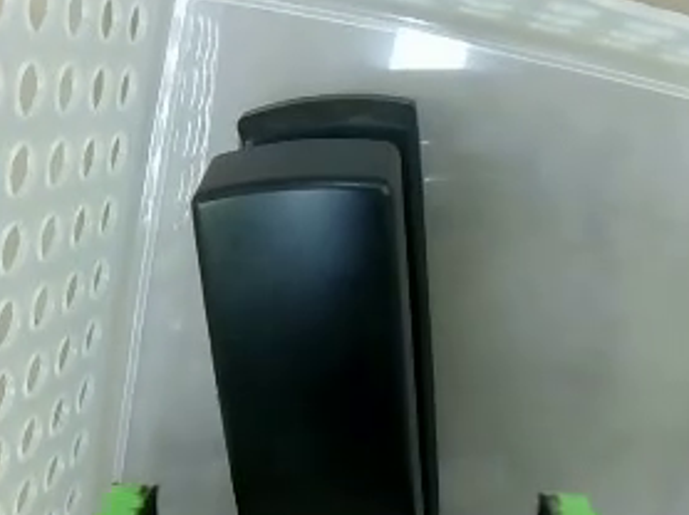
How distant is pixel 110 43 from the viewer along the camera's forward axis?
14.7 cm

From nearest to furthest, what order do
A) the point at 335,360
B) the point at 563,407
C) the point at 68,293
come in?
the point at 335,360
the point at 68,293
the point at 563,407

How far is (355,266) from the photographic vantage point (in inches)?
4.71

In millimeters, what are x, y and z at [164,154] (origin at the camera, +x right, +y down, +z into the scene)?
(-36, -20, 175)

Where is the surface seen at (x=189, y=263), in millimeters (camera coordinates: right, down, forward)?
(-31, 1, 179)

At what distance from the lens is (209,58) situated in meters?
0.17

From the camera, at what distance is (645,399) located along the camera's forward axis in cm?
17.4

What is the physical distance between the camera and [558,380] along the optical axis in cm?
17.5

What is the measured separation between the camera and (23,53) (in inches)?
4.75

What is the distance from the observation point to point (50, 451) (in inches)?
6.40

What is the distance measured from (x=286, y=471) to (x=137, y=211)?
7.0 cm

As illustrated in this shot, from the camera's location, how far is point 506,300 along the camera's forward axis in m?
0.17

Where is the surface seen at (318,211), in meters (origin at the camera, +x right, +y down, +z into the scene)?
(-0.003, -0.006, 0.118)

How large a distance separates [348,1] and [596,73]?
1.91 inches

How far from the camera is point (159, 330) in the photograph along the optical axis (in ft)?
0.60

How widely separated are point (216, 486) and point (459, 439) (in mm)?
53

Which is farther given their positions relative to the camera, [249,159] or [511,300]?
[511,300]

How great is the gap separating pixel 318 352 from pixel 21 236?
0.165 ft

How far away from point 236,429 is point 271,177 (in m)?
0.04

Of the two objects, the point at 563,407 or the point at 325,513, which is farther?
the point at 563,407

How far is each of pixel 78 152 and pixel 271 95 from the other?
0.137ft

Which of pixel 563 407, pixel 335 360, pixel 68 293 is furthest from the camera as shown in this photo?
pixel 563 407
